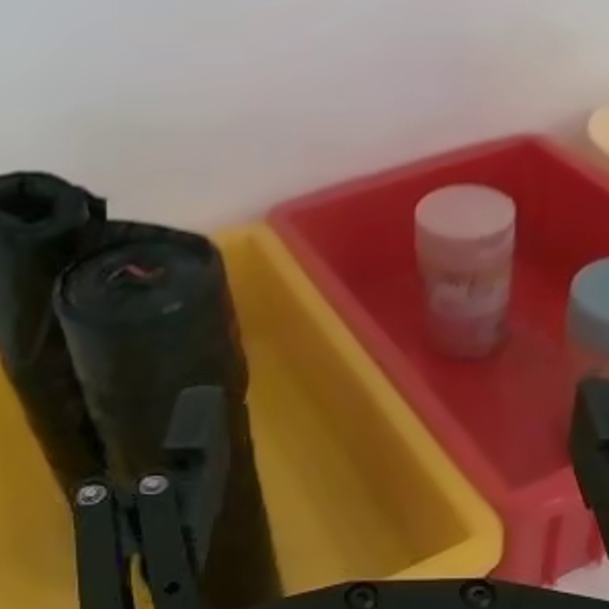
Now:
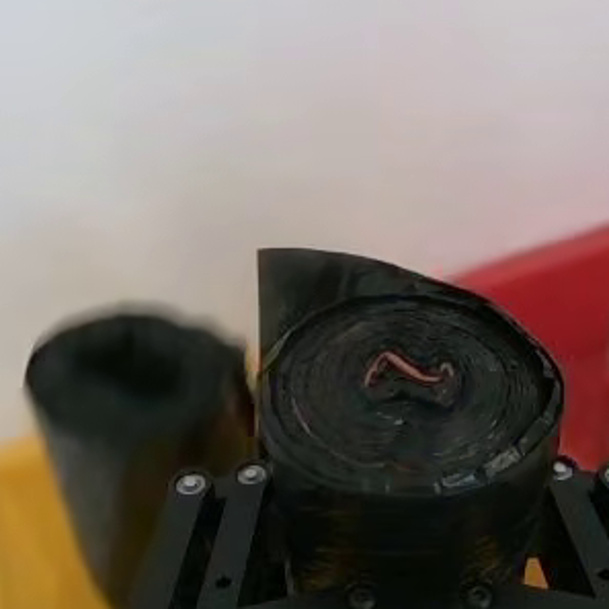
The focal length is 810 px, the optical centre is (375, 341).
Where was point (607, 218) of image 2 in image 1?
[428, 148]
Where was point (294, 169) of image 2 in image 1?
[160, 99]
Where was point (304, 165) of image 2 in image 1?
[168, 96]
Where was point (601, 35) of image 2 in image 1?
[403, 1]
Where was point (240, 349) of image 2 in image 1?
[98, 195]
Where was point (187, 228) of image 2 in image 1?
[78, 143]
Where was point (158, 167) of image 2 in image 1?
[54, 94]
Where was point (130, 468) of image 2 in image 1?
[20, 260]
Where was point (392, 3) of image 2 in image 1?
out of view
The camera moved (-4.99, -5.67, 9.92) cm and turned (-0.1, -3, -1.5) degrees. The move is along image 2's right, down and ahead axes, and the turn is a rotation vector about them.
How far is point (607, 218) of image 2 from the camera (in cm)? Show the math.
Match in image 1: (428, 148)
Lens distortion: small
With the camera's turn undone = (428, 148) rotated by (0.1, 3, 1.5) degrees = (476, 148)
Disparity in x = 476 − 607 = -131 px
Pixels from centre = 476 − 375 = 101 px
Depth = (focal length × move right − pixels from centre × move ahead) / disparity = (810 × (-4.99) − 101 × 9.92) / (-131) = (-4041.9 − 1001.92) / (-131) = -5043.82 / (-131) = 38.5 cm
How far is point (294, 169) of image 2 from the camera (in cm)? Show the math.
Match in image 1: (160, 99)
Lens distortion: small
With the camera's turn undone = (160, 99) rotated by (0.1, 3, 1.5) degrees = (211, 95)
Disparity in x = 211 − 294 = -83 px
Pixels from centre = 211 − 375 = -164 px
Depth = (focal length × move right − pixels from centre × move ahead) / disparity = (810 × (-4.99) − (-164) × 9.92) / (-83) = (-4041.9 − (-1626.88)) / (-83) = -2415.02 / (-83) = 29.1 cm
